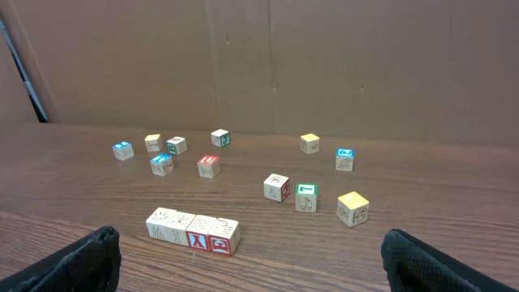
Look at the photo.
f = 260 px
1. Range to the pale cube @ (352, 203) (centimeters)?
35 centimetres.
2. The pale cube @ (352, 203) less wide than 1.9 centimetres? (Y/N)
N.
